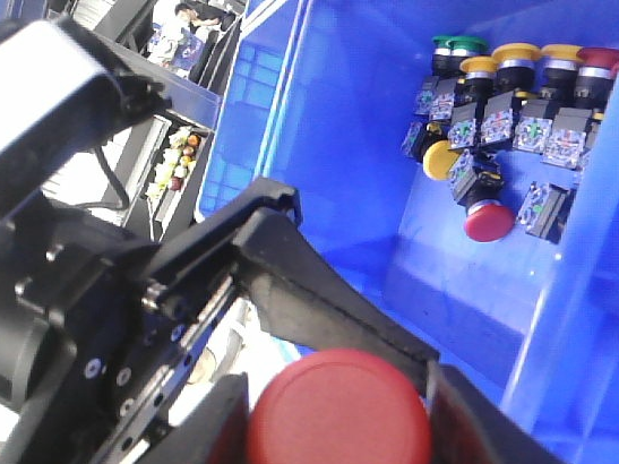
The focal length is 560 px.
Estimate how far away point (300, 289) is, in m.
0.180
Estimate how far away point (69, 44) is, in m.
0.147
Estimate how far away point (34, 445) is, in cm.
15.2
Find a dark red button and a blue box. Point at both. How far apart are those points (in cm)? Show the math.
Dark red button: at (340, 447), depth ≈ 9.5 cm
Blue box: at (572, 331), depth ≈ 17.5 cm
Difference across the image ≈ 7.5 cm
Depth difference = 17.5 - 9.5 = 8.0 cm
Total distance = √(difference across the image² + depth difference²) = √(7.5² + 8.0²) = 11.0 cm
